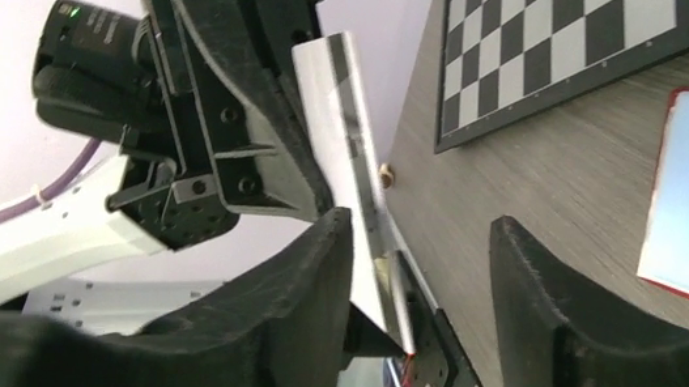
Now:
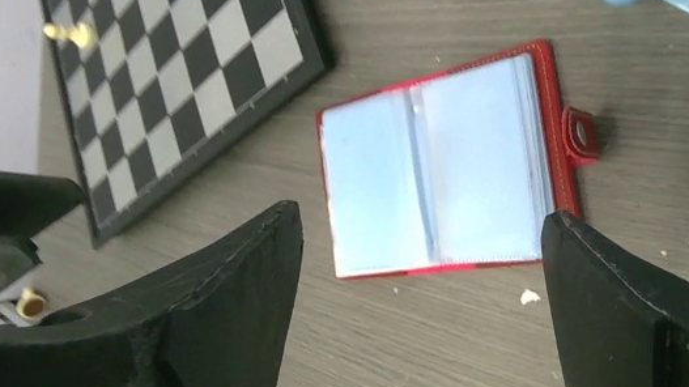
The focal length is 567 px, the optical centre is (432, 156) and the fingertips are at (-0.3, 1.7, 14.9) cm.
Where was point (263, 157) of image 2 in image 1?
[601, 119]
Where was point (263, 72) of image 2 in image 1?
[626, 31]
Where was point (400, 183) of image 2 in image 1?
out of view
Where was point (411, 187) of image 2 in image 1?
out of view
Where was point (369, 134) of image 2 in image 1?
out of view
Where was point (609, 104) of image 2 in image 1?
out of view
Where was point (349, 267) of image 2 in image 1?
[655, 273]
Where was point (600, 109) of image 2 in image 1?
out of view
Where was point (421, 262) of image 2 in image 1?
out of view
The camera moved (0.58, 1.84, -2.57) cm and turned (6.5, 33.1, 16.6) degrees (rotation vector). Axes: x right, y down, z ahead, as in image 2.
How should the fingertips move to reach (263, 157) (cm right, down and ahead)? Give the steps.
Match in image 1: (601, 119)
Lens distortion: small
Corrected for the turn = (601, 119) rotated by (-6.5, -33.1, -16.6) degrees = (260, 186)
Shift in y = 186 - 157 = 29 px
Pixels from centre = 186 - 156 = 30 px
Depth = (focal length * move down - pixels from centre * move ahead) / shift = (567 * 1.84 - 30 * (-2.57)) / 29 = (1043.28 - (-77.1)) / 29 = 1120.38 / 29 = 38.6 cm
Right of the camera = (x - centre x) * depth / focal length = (263 - 432) * 38.6 / 567 = -11.5 cm
Down from the camera = (y - centre y) * depth / focal length = (157 - 156) * 38.6 / 567 = 0.1 cm
From the fingertips = (right, down, depth) - fingertips = (-11.5, 0.1, 38.6) - (-0.3, 1.7, 14.9) = (-11.2, -1.6, 23.7) cm
Would the fingertips close on that exact spot? no
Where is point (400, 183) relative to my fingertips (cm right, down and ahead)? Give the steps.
Match in image 1: out of view, so can't triangulate
Depth by eye: about 30.7 cm
Right of the camera = (x - centre x) * depth / focal length = (400 - 432) * 30.7 / 567 = -1.7 cm
Down from the camera = (y - centre y) * depth / focal length = (183 - 156) * 30.7 / 567 = 1.5 cm
From the fingertips = (right, down, depth) - fingertips = (-1.7, 1.5, 30.7) - (-0.3, 1.7, 14.9) = (-1.4, -0.2, 15.8) cm
Would the fingertips close on that exact spot? no
